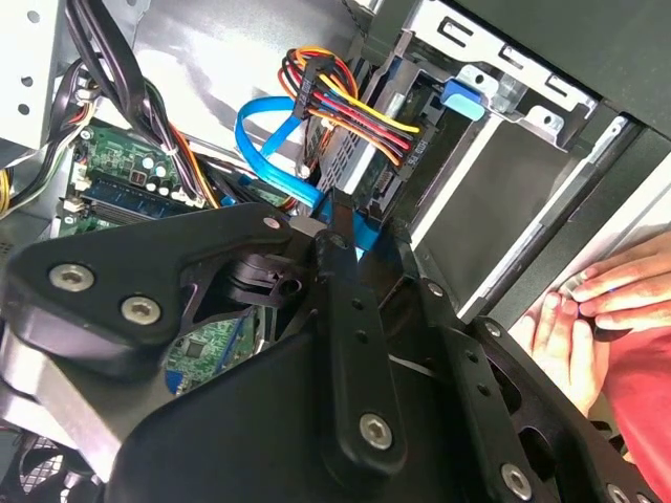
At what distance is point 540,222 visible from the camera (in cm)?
18.4

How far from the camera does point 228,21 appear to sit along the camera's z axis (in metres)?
0.274

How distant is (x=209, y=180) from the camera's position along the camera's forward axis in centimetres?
26.4

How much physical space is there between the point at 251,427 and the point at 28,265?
0.045 metres

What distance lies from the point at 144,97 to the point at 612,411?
73.4 centimetres

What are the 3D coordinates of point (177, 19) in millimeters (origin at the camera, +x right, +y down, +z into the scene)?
(-102, -150, 270)

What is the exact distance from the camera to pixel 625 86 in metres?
0.148

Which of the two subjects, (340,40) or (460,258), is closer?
(460,258)

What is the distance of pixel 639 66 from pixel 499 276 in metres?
0.098

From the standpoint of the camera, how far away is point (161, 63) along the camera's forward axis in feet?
0.927

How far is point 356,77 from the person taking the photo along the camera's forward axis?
23.8cm

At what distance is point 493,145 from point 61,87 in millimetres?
245

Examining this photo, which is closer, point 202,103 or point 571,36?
point 571,36

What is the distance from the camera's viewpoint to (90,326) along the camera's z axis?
6.4cm

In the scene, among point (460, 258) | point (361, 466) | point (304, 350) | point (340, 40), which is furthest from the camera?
point (340, 40)

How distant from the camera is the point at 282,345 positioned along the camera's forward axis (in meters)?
0.084

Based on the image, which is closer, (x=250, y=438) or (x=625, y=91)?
(x=250, y=438)

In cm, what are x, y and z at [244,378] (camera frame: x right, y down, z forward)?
(-1.6, 2.3, 7.3)

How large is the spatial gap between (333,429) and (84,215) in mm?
304

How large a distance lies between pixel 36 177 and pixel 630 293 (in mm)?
504

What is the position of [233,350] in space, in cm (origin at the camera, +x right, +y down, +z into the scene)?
(-9.4, 9.5, 38.7)

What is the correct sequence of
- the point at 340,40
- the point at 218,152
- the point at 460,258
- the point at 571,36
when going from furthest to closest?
the point at 218,152, the point at 340,40, the point at 460,258, the point at 571,36

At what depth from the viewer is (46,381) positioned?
0.068m
